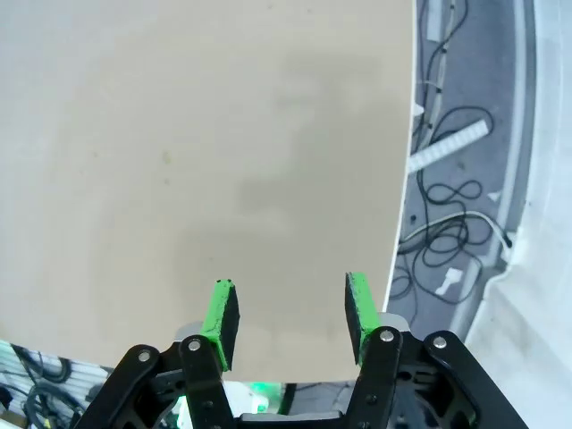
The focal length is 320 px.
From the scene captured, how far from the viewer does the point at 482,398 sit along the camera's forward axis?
0.068 metres

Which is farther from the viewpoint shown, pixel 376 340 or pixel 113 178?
pixel 113 178

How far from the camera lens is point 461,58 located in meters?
1.015

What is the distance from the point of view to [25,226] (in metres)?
0.297

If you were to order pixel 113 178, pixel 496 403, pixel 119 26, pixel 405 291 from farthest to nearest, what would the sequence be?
pixel 405 291 → pixel 113 178 → pixel 119 26 → pixel 496 403

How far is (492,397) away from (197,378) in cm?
8.5

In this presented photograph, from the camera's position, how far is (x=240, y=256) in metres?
0.315

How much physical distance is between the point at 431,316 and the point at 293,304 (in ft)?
4.456

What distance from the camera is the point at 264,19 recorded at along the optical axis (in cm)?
23.6

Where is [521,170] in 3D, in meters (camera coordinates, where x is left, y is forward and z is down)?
(-1.051, 1.169, -0.226)

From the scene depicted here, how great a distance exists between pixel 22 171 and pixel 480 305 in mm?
1805

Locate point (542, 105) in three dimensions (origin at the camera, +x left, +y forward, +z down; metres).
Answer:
(-1.100, 1.017, -0.495)

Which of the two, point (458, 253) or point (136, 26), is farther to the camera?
point (458, 253)

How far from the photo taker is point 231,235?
306mm

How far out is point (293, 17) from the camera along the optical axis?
0.236 m

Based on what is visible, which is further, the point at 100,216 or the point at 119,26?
the point at 100,216

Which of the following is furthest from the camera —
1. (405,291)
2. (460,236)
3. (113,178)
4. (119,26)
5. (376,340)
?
(405,291)

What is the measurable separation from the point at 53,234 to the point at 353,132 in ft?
1.112

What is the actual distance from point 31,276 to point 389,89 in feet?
1.521

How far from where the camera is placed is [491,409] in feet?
0.208

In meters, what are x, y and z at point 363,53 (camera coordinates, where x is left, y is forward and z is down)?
(-0.066, 0.248, -0.144)

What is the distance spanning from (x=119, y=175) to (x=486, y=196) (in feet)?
4.560

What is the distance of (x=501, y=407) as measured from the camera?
6.3 cm
